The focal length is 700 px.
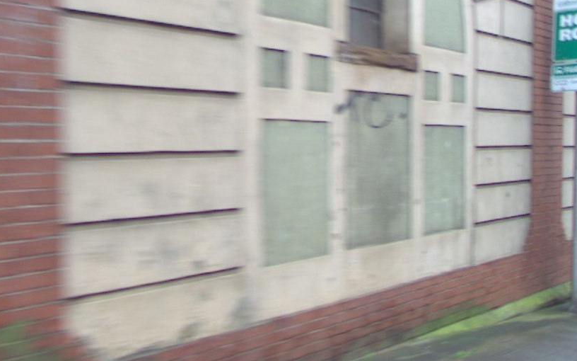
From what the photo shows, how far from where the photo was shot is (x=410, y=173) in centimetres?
613

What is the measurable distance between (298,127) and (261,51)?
0.61 meters

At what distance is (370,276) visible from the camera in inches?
225

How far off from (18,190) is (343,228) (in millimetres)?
2743

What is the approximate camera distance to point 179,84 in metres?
4.07

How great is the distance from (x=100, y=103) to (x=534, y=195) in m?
5.82

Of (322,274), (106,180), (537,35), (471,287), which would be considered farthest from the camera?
(537,35)

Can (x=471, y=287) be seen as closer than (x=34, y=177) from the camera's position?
No

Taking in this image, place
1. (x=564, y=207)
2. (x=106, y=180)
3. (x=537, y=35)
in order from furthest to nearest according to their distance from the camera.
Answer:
(x=564, y=207)
(x=537, y=35)
(x=106, y=180)

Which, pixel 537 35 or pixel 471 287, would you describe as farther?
pixel 537 35

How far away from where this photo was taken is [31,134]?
329cm

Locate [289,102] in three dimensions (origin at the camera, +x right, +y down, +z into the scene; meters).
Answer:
(0.00, -0.51, 4.88)

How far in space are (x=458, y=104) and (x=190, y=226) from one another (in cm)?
350

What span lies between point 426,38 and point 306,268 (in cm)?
243

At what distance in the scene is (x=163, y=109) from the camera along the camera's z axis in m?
3.97

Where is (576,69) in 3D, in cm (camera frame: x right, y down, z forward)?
(304, -114, 801)

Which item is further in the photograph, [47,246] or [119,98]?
[119,98]

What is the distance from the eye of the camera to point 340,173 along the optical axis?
5.35m

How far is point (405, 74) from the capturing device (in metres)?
6.03

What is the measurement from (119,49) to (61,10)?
40cm

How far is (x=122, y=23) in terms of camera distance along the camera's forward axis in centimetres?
373

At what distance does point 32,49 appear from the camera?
328 centimetres

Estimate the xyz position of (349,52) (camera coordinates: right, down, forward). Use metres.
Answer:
(0.44, -0.92, 5.37)
